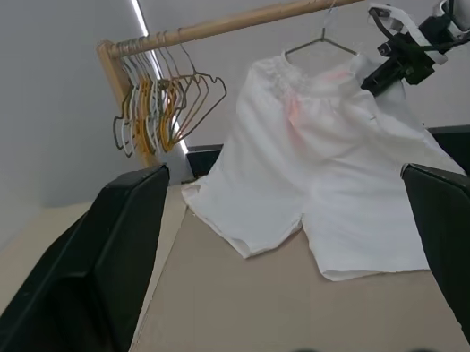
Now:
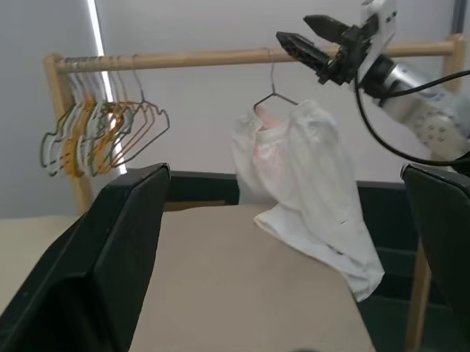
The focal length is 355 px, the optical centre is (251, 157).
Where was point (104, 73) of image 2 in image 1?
[153, 53]
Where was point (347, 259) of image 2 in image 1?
hidden
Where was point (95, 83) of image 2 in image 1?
[147, 63]
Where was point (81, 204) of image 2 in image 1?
hidden
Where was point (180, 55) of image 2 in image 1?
[223, 18]
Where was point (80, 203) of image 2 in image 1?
hidden
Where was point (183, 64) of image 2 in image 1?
[228, 28]
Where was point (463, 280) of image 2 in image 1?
on the gripper
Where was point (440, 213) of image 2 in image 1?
on the gripper
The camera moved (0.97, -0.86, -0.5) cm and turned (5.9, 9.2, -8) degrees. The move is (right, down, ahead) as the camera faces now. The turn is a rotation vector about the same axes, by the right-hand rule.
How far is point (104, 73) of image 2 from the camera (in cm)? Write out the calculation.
In image 1: (153, 53)
Lens distortion: small
Corrected for the turn = (153, 53) rotated by (-5.9, -9.2, 8) degrees = (106, 70)
Disparity in y = 70 − 73 = -3 px, too small to triangulate
Depth ≈ 74.3 cm
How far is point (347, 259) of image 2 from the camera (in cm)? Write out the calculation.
In image 1: hidden, so can't triangulate
Depth ≈ 58.7 cm
